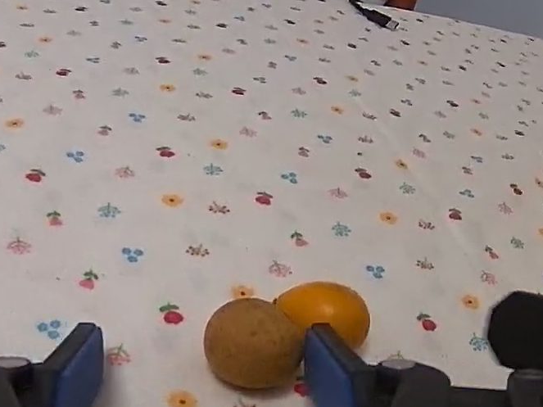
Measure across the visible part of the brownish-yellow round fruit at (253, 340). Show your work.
True size: about 2.5 cm
Opposite edges: (253, 298), (253, 388)
Size in pixels = 388 - 298 = 90 px
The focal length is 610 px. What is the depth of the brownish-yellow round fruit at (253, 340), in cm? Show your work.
Depth = focal length * true size / size in pixels = 610 * 2.5 / 90 = 16.9 cm
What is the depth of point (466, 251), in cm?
23.8
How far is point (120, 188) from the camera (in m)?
0.23
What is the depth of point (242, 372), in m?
0.16
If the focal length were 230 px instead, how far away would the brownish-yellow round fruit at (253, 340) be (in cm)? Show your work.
Depth = focal length * true size / size in pixels = 230 * 2.5 / 90 = 6.4 cm
